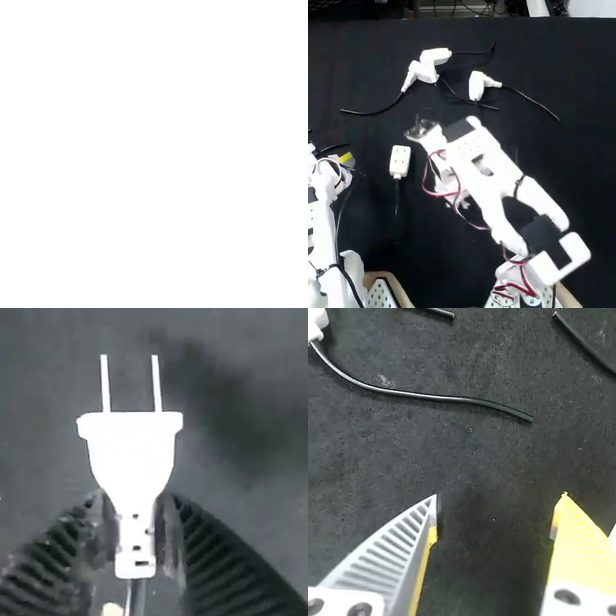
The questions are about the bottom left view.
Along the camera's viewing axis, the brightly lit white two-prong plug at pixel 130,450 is 11.5 centimetres out.
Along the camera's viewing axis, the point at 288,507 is 17.1 centimetres out.
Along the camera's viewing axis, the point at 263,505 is 17.2 centimetres out.
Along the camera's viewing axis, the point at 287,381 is 14.0 centimetres out.
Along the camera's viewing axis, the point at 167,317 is 13.2 centimetres out.
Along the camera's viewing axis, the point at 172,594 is 21.0 centimetres out.
